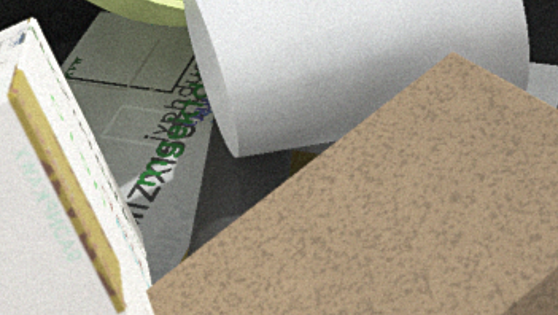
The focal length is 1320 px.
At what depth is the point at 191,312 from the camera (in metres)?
0.292

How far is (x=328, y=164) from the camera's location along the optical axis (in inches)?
12.18

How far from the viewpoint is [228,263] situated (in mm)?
299

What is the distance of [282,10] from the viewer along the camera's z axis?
0.337 m
